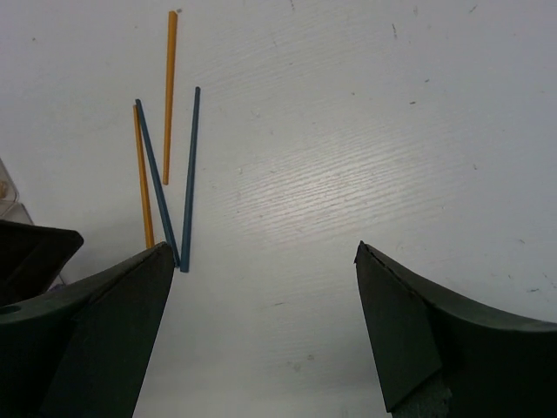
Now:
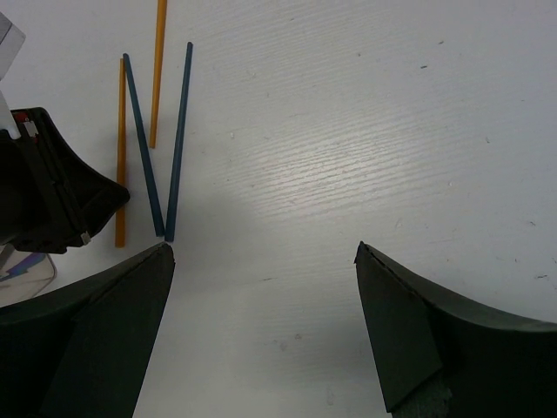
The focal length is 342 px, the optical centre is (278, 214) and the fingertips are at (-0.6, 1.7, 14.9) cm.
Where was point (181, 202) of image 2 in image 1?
[194, 234]
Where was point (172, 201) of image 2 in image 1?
[186, 233]
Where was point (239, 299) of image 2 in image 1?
[253, 323]
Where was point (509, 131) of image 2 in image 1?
[494, 158]
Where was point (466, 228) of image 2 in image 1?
[462, 248]
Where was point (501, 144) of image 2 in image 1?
[488, 170]
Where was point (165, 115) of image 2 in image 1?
[177, 154]
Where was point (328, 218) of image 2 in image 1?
[333, 244]
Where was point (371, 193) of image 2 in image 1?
[371, 219]
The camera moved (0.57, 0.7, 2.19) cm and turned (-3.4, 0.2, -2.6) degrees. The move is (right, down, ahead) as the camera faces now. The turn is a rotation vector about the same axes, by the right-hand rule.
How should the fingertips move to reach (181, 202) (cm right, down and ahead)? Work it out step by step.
Match in image 1: (194, 234)
Lens distortion: small, but there's too little parallax to triangulate reliably
Depth by eye ≈ 31.4 cm
Right of the camera = (x - centre x) * depth / focal length = (181 - 278) * 31.4 / 342 = -8.9 cm
Down from the camera = (y - centre y) * depth / focal length = (202 - 214) * 31.4 / 342 = -1.1 cm
Offset = (right, down, depth) - fingertips = (-8.9, -1.1, 31.4) - (-0.6, 1.7, 14.9) = (-8.3, -2.8, 16.5) cm
If I closed now, would that point be between the fingertips? no
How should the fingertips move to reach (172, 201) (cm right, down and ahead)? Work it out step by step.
Match in image 1: (186, 233)
Lens distortion: small
Without the rotation = (186, 233) rotated by (3.4, -0.2, 2.6) degrees = (185, 208)
Disparity in x = 185 - 172 = 13 px
Pixels from centre = 185 - 278 = -93 px
Depth = (focal length * move right - pixels from centre * move ahead) / disparity = (342 * 0.57 - (-93) * 2.19) / 13 = (194.94 - (-203.67)) / 13 = 398.61 / 13 = 30.7 cm
Right of the camera = (x - centre x) * depth / focal length = (172 - 278) * 30.7 / 342 = -9.5 cm
Down from the camera = (y - centre y) * depth / focal length = (201 - 214) * 30.7 / 342 = -1.2 cm
Offset = (right, down, depth) - fingertips = (-9.5, -1.2, 30.7) - (-0.6, 1.7, 14.9) = (-8.9, -2.9, 15.8) cm
If I closed now, would that point be between the fingertips? no
